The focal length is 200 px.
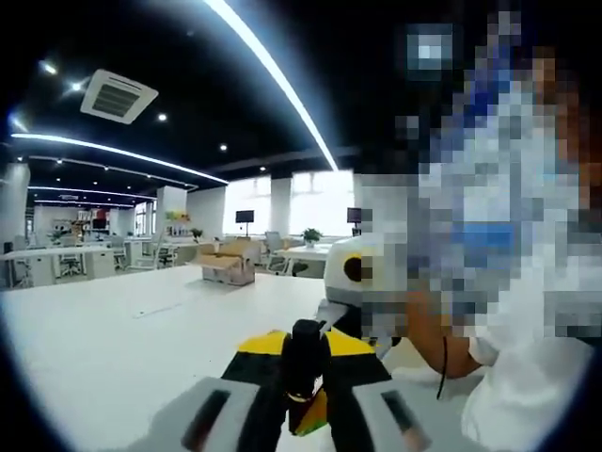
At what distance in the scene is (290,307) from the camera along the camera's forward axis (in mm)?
615

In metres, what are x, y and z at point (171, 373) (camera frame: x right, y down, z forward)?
(-0.234, 0.237, 0.225)

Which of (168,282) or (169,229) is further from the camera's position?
(169,229)

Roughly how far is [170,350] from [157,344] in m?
0.045

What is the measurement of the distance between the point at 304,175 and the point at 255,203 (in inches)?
71.19

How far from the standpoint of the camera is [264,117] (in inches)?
123.30

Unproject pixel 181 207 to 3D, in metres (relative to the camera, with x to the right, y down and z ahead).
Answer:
(-3.548, -0.852, 4.810)

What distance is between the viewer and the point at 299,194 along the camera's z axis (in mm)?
5797

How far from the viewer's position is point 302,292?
78.6 centimetres

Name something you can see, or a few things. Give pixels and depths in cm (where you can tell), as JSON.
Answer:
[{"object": "black lipstick", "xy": [305, 358]}, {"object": "ceiling vent", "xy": [118, 96]}, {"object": "cardboard box", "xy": [229, 265], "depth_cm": 77.1}, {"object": "potted plant", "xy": [311, 235]}, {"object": "wide white table", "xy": [113, 348]}, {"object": "dark monitor", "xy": [245, 217], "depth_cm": 603.5}]

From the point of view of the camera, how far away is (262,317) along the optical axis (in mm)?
524

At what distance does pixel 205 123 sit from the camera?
302.6 centimetres

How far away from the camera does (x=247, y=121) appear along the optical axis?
320.4cm

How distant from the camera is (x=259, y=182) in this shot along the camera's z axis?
6.265m

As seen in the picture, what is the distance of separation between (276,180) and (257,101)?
3.502m

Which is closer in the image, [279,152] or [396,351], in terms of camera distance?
[396,351]

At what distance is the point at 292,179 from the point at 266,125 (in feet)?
8.328

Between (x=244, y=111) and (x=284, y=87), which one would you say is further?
(x=244, y=111)
